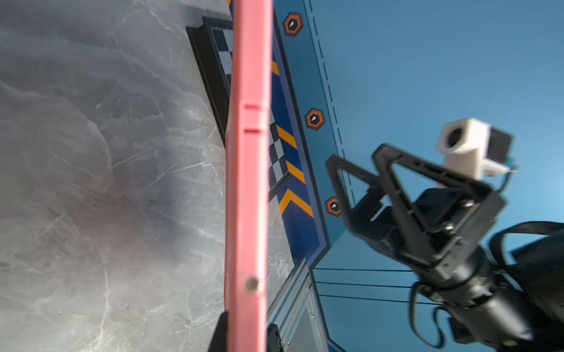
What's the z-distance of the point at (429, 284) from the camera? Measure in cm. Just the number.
26.5
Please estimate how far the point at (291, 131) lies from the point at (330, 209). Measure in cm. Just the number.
19.7
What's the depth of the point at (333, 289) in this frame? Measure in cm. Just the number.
72.4
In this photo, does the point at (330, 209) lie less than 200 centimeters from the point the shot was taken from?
yes
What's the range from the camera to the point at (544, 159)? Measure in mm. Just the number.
507
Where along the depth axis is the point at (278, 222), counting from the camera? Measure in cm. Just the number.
62.4
